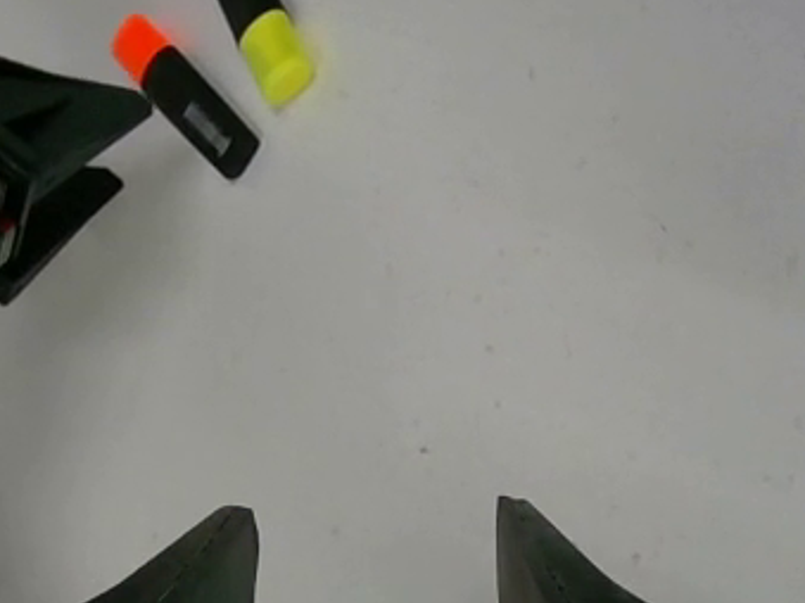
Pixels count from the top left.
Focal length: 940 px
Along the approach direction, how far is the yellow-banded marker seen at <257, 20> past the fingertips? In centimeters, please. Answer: 30.0 centimeters ahead.
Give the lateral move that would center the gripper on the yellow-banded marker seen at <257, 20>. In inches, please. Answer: Maybe 2.3 inches to the left.
